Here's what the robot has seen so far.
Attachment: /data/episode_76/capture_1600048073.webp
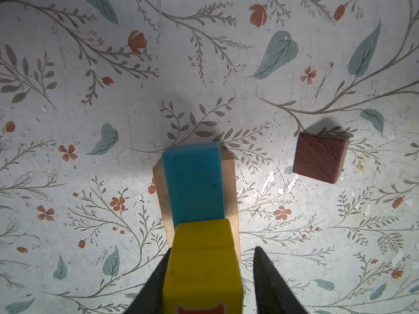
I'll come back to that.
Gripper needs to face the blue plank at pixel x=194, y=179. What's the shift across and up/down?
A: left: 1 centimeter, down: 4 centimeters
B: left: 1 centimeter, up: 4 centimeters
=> B
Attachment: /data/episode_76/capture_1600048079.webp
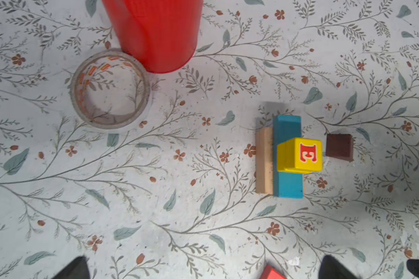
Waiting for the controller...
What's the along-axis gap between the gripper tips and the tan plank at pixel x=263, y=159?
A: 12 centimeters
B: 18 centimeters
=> B
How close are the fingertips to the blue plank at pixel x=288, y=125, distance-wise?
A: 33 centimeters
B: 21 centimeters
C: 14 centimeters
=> B
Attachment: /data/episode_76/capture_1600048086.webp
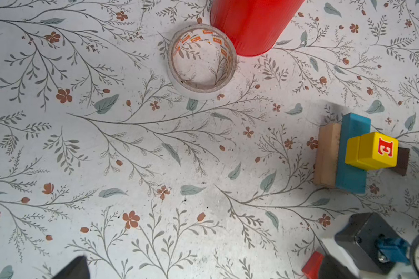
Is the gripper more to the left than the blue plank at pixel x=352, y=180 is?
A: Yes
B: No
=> A
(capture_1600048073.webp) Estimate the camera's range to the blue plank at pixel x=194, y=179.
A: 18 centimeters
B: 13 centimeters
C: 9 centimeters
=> C
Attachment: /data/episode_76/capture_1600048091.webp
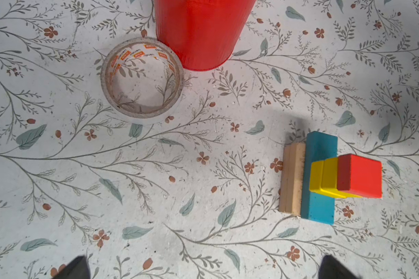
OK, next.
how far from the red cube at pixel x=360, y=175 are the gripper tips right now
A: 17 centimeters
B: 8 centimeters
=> A
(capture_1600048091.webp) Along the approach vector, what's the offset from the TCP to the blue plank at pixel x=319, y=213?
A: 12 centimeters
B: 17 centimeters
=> A
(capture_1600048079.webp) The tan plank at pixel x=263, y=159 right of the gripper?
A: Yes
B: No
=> A
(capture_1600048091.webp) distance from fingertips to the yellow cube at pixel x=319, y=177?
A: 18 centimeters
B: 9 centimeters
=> A
